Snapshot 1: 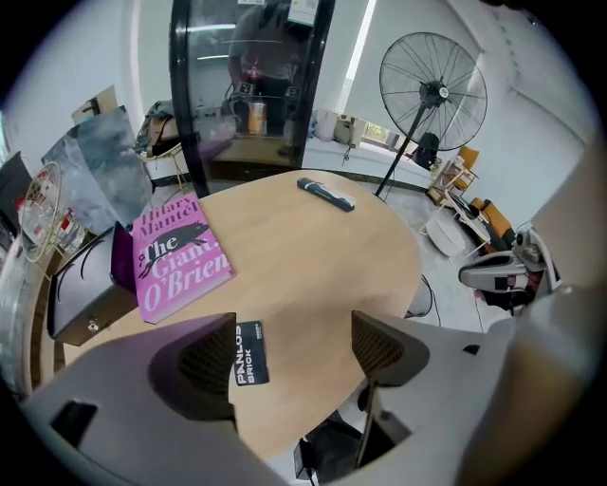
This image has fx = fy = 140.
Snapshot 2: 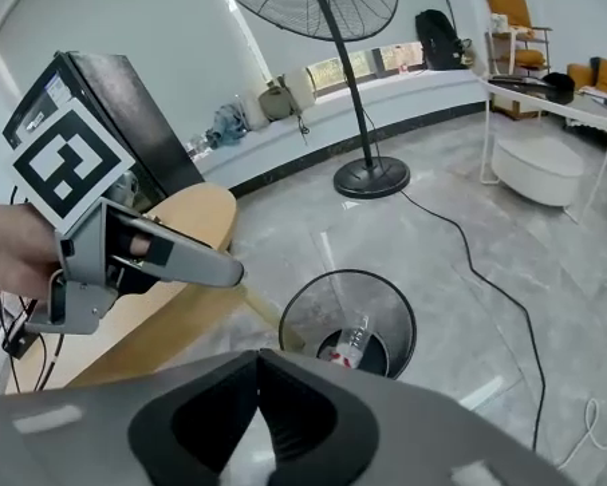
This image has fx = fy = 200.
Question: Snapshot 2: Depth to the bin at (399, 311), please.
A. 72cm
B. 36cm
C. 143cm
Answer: B

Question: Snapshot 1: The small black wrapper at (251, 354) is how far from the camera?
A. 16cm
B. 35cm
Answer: A

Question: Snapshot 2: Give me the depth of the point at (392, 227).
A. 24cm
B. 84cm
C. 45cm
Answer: B

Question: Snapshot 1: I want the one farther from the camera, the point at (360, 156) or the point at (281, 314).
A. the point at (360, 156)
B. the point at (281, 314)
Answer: A

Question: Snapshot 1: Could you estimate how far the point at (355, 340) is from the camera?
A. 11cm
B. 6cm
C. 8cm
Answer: C

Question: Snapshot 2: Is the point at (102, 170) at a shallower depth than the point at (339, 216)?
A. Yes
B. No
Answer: A

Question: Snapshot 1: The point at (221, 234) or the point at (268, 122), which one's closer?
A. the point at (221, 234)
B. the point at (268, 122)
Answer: A

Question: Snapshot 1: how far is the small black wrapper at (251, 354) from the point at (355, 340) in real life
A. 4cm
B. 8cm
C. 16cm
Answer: C

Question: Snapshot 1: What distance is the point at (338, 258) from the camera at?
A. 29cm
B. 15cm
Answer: A

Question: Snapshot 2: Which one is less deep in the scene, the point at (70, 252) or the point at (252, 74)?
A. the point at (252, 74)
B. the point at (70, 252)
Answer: B

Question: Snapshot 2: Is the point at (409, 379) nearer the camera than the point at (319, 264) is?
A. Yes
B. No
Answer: A

